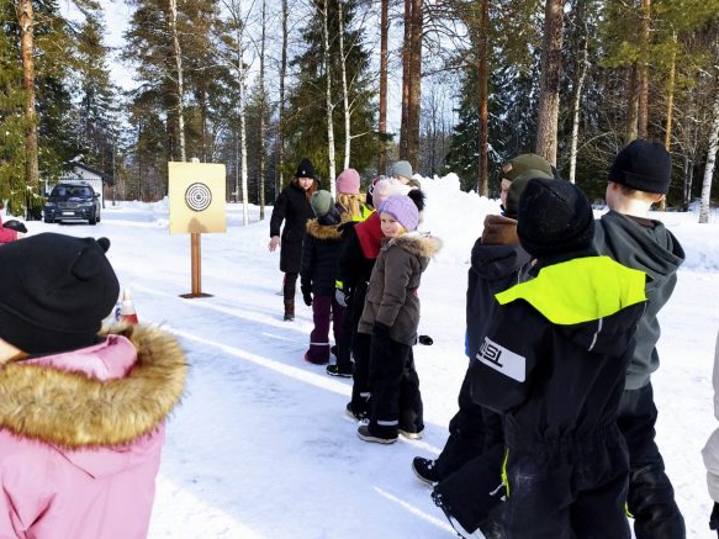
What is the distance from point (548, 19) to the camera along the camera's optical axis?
10237mm

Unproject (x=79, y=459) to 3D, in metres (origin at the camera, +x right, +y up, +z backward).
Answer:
(-0.64, -0.43, -1.33)

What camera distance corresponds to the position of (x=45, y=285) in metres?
1.34

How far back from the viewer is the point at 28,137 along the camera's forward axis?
21.9 metres

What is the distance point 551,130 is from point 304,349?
6.72m

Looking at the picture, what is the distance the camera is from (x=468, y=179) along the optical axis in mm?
42118

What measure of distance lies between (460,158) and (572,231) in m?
41.7

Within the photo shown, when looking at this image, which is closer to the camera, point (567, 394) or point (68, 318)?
point (68, 318)

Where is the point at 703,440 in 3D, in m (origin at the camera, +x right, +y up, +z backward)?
(2.32, -1.16, -4.11)

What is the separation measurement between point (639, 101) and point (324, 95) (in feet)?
38.1

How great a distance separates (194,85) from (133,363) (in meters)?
29.6

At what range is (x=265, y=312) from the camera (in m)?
8.03

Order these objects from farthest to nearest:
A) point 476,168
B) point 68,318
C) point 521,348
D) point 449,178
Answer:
point 476,168 > point 449,178 > point 521,348 > point 68,318

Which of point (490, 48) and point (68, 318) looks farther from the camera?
point (490, 48)

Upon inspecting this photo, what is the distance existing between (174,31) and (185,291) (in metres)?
17.7

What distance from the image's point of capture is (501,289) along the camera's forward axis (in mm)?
3060

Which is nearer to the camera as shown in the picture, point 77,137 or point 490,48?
point 490,48

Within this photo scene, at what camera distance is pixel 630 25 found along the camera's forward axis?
1748 centimetres

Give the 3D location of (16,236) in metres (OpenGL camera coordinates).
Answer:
(-2.75, 0.27, -4.66)

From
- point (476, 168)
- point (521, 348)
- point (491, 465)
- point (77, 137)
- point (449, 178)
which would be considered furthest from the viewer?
point (77, 137)

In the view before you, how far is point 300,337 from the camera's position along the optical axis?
680 cm

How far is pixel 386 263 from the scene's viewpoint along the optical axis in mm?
3928

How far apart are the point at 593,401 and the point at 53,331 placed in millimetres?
1720
